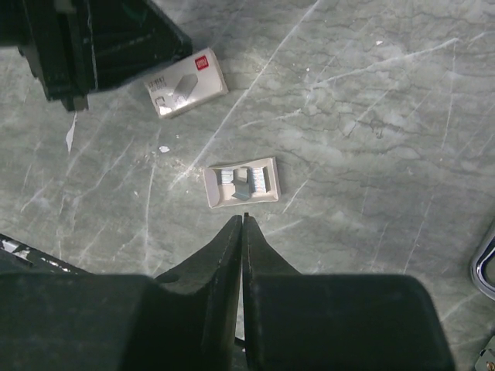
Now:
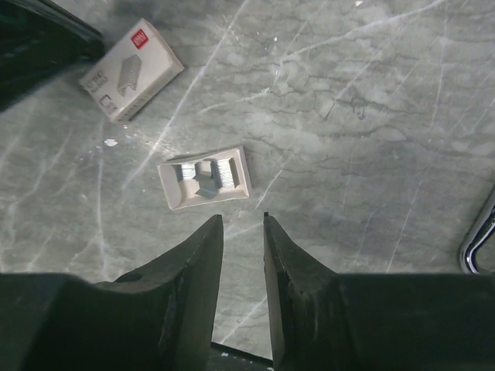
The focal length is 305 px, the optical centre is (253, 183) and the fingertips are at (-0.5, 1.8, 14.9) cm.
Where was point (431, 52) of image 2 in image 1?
[441, 84]
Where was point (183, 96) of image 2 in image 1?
[228, 113]
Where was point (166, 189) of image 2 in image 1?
[207, 190]
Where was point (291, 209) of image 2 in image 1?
[315, 215]
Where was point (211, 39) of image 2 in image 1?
[255, 68]
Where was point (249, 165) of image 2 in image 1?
[279, 173]
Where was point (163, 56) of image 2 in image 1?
[216, 81]
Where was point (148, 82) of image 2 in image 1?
[199, 97]
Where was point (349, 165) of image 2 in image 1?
[368, 178]
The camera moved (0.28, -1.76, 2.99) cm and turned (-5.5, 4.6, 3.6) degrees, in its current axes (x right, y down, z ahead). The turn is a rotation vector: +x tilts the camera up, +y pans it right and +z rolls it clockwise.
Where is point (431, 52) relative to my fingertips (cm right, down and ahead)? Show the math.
Same point in image 1: (441, 84)
Lens distortion: small
With the camera's turn undone = (441, 84) rotated by (5.5, -4.6, -3.6) degrees = (408, 45)
Shift in x = 408 - 431 = -23 px
Pixels from centre = 408 - 253 = 155 px
Depth = (focal length * move right - pixels from centre * move ahead) / shift = (305 * 0.28 - 155 * 2.99) / (-23) = (85.4 - 463.45) / (-23) = -378.05 / (-23) = 16.4 cm
Right of the camera ~ 9.7 cm
Down from the camera ~ -7.2 cm
From the fingertips = (right, down, depth) - fingertips = (9.7, -7.2, 16.4) - (-0.5, 1.8, 14.9) = (10.2, -9.0, 1.5) cm
Between the fingers? no
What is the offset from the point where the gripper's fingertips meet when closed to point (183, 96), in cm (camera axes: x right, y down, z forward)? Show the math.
Same point in image 1: (228, 113)
Lens distortion: small
With the camera's turn undone = (228, 113) rotated by (5.5, -4.6, -3.6) degrees = (197, 83)
Shift in x = 197 - 183 = 14 px
Pixels from centre = 197 - 253 = -56 px
Depth = (focal length * move right - pixels from centre * move ahead) / shift = (305 * 0.28 - (-56) * 2.99) / 14 = (85.4 - (-167.44)) / 14 = 252.84 / 14 = 18.1 cm
Right of the camera = (x - centre x) * depth / focal length = (183 - 253) * 18.1 / 305 = -4.2 cm
Down from the camera = (y - centre y) * depth / focal length = (96 - 183) * 18.1 / 305 = -5.2 cm
From the fingertips = (right, down, depth) - fingertips = (-4.2, -5.2, 18.1) - (-0.5, 1.8, 14.9) = (-3.7, -7.0, 3.2) cm
Between the fingers? no
